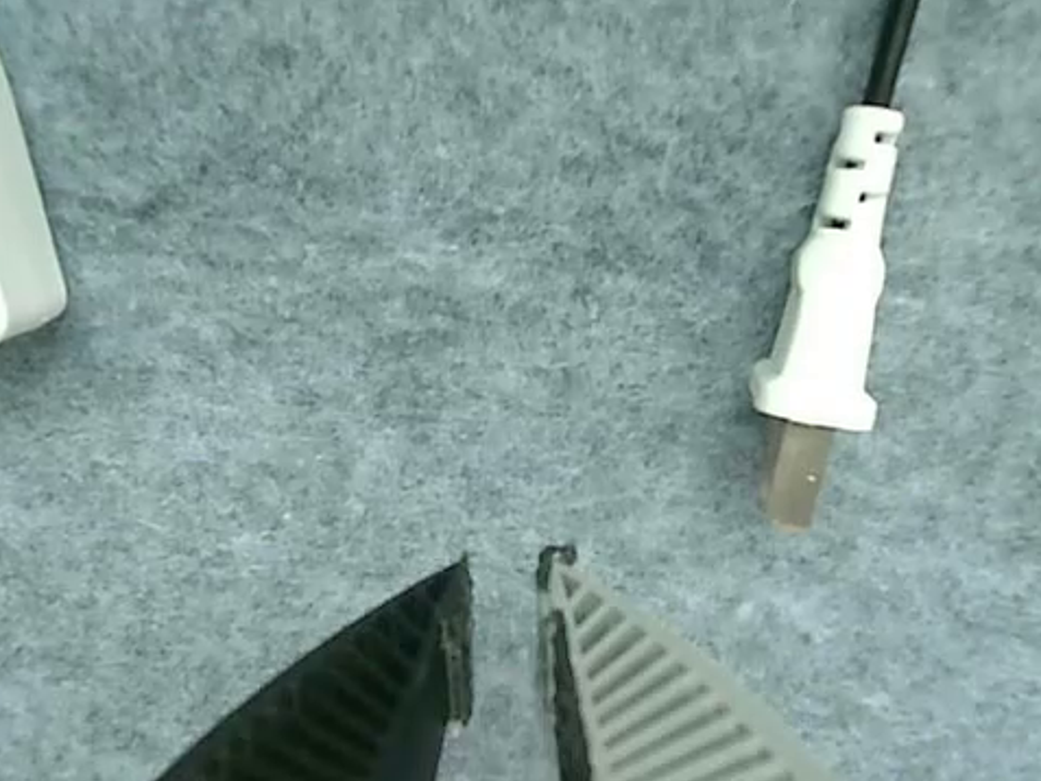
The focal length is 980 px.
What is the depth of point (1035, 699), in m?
0.160
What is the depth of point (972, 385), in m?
0.140
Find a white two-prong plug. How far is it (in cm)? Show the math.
Pixel: (812, 378)
Edge pixels: (811, 427), (837, 140)
Size in the image = √((837 - 811)² + (427 - 140)²) = 288 px
True size ≈ 3.6 cm
Distance = focal length · true size / size in the image = 980 · 3.6 / 288 = 12.2 cm
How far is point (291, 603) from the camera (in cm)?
16.1
